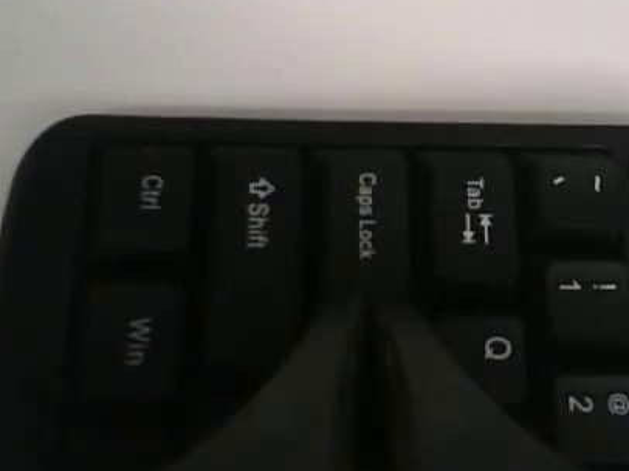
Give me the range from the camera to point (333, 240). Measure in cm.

The depth is 13.1 centimetres.

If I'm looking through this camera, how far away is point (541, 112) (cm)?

Looks like 15.9 centimetres.

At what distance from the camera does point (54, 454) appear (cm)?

About 12.6 centimetres from the camera.

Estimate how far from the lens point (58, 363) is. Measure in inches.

Its depth is about 5.1 inches.

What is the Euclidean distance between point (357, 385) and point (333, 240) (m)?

0.041 metres or so.

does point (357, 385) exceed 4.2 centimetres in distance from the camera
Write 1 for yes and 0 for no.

1

